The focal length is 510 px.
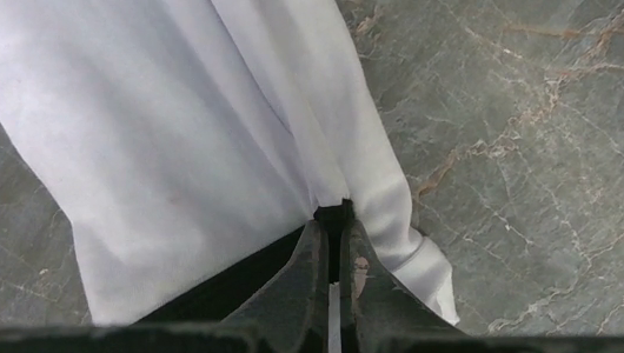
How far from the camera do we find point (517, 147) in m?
0.149

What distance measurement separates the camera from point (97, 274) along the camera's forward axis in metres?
0.173

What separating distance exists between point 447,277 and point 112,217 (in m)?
0.109

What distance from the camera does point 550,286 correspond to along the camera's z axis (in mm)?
158

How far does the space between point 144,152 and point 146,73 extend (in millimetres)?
24

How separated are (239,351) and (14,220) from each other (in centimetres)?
17.0

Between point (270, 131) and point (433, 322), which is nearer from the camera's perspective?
point (433, 322)

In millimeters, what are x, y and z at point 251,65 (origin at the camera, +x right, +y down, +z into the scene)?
(-17, -32, 147)

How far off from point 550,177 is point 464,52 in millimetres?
46

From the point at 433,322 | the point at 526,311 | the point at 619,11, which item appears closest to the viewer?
the point at 433,322

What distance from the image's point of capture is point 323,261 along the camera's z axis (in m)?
0.110

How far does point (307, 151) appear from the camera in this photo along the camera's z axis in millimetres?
149

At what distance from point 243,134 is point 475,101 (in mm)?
70

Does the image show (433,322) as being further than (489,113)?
No

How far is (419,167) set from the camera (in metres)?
0.154

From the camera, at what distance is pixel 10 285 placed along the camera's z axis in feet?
0.595

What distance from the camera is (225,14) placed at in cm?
14.4

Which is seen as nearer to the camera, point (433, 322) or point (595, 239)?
point (433, 322)

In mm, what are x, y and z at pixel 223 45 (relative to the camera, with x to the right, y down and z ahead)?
(-26, -38, 149)

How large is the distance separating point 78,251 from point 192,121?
6.0cm

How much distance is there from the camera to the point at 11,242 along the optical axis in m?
0.178

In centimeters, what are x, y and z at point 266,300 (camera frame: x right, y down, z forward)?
(-0.8, 2.1, 8.9)

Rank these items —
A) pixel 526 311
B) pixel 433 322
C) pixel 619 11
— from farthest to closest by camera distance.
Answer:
pixel 526 311
pixel 619 11
pixel 433 322
